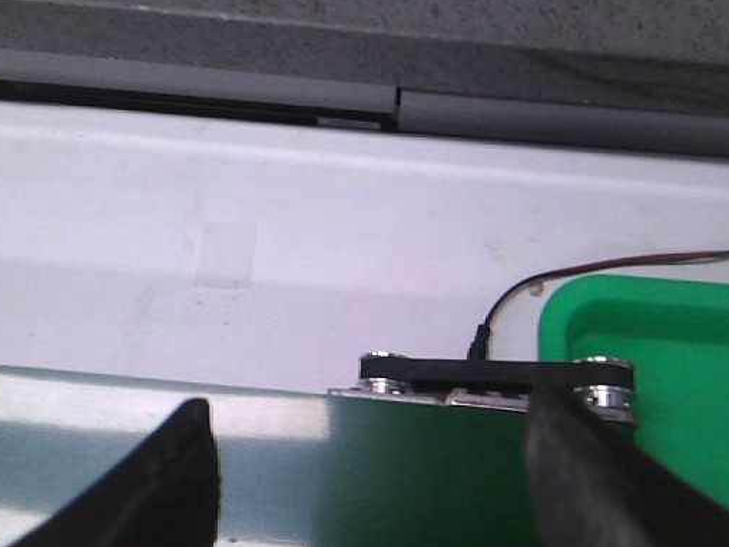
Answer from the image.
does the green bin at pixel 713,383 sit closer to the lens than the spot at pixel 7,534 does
no
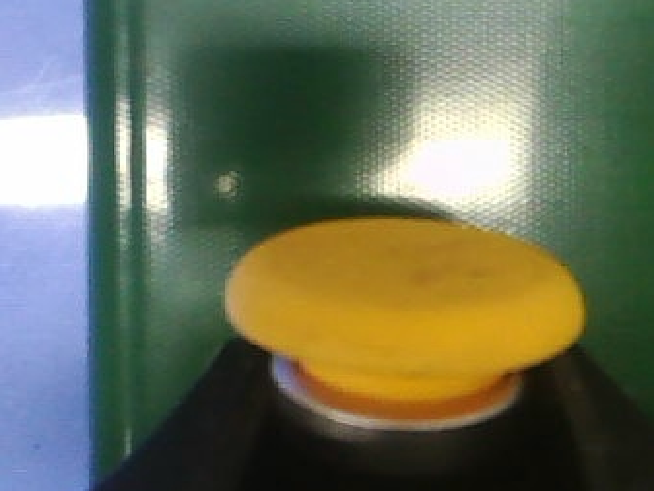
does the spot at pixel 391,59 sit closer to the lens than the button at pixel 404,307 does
no
